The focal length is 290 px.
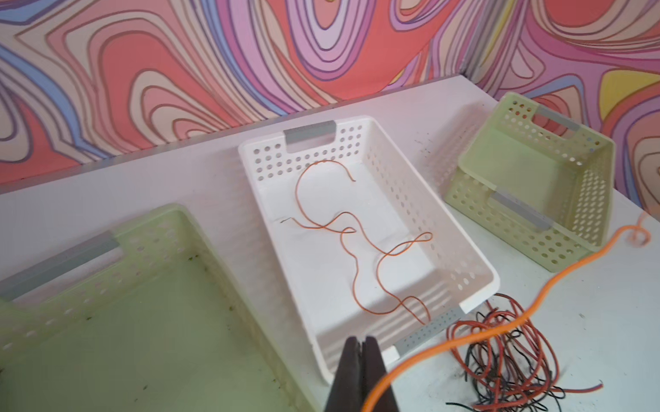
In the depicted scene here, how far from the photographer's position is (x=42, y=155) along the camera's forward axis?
1.464ft

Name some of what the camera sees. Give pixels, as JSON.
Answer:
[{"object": "orange cable", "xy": [569, 271]}]

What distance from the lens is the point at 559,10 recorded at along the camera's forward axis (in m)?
0.56

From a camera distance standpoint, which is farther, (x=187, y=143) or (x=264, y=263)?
(x=187, y=143)

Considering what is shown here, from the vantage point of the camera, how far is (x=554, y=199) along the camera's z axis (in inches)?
19.25

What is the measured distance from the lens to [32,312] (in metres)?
0.29

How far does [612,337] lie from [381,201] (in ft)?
1.16

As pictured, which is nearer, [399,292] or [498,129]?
[399,292]

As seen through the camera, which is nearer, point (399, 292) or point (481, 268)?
point (481, 268)

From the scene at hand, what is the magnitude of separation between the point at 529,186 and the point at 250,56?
0.55 metres

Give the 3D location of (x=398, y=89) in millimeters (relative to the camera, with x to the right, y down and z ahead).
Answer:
(172, -269, 684)

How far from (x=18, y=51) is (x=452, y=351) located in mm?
601

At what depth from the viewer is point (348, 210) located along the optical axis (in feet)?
1.43

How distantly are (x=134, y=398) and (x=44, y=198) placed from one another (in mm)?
292

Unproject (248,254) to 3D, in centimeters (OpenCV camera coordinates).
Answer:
(-10.3, 5.8, 39.1)

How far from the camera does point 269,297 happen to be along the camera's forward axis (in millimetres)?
360

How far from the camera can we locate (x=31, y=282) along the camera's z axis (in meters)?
0.28

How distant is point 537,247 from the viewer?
391 millimetres
